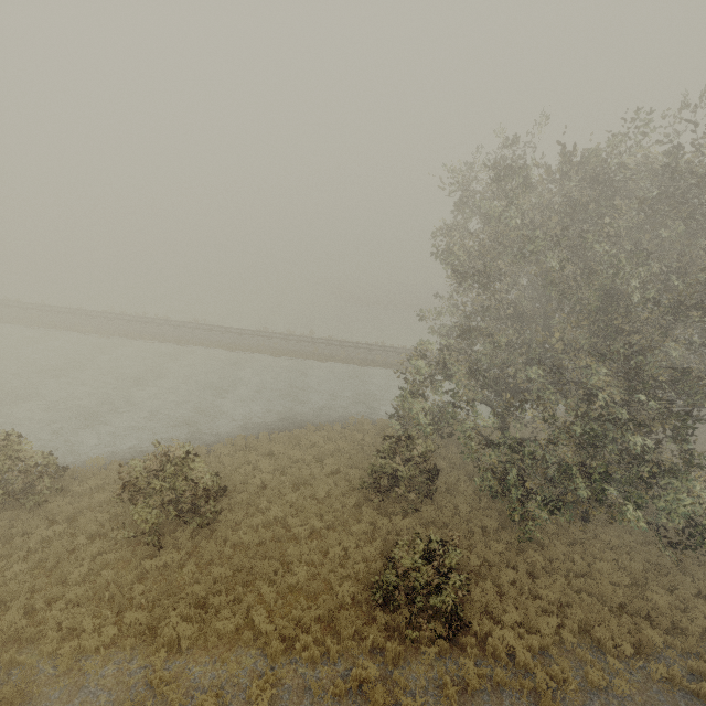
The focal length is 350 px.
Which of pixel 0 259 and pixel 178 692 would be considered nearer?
pixel 178 692

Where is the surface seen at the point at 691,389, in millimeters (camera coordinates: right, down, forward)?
(9900, 1082, 10336)

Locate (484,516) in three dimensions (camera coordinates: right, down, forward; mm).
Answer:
(5502, 6838, 14734)

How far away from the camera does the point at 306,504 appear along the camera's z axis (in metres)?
14.2

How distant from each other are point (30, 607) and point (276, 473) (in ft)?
27.0

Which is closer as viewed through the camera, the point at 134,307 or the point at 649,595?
the point at 649,595

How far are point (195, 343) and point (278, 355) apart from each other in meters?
7.30

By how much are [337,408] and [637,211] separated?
18064mm

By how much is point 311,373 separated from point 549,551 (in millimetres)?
20024

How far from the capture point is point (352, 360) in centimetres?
3303

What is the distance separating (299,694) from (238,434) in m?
12.2

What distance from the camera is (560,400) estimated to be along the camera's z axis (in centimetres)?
1191

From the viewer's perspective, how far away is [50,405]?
1927cm

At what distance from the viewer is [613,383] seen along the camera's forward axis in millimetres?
11133

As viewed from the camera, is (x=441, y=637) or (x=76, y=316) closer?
(x=441, y=637)

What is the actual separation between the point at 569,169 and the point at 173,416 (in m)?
21.3

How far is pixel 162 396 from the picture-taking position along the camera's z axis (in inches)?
866

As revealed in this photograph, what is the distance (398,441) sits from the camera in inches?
578

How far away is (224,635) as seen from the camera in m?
9.50

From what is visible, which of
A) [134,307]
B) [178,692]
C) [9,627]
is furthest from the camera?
[134,307]

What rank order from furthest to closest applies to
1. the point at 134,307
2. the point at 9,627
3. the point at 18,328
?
the point at 134,307, the point at 18,328, the point at 9,627
